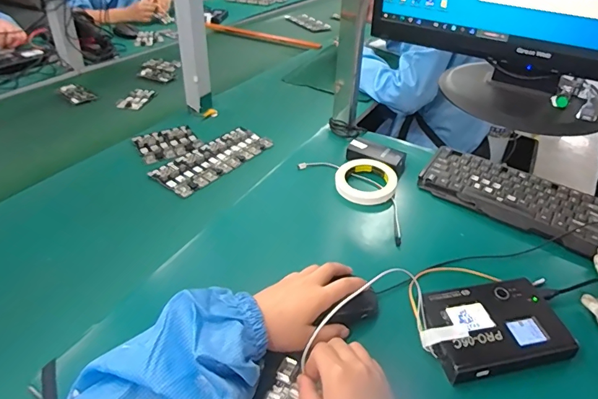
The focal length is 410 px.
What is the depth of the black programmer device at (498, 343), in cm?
48.0
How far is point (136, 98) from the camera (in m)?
1.004
